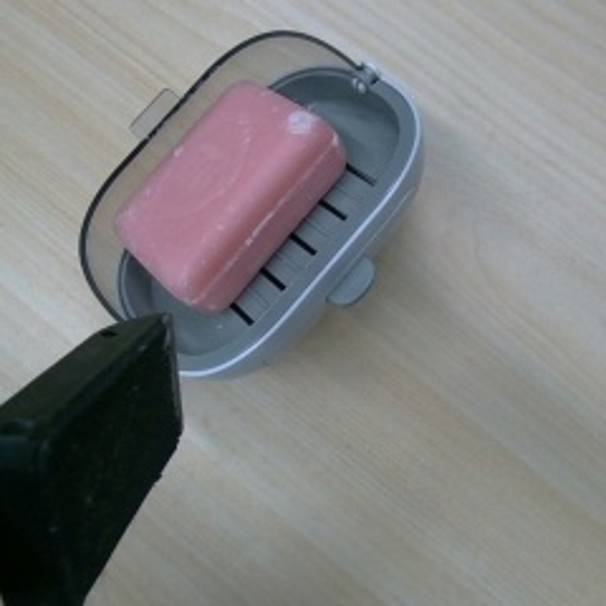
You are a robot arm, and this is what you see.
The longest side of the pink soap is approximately 74 millimetres.
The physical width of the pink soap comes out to 49 millimetres.
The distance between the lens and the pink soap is 177 millimetres.
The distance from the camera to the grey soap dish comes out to 185 millimetres.
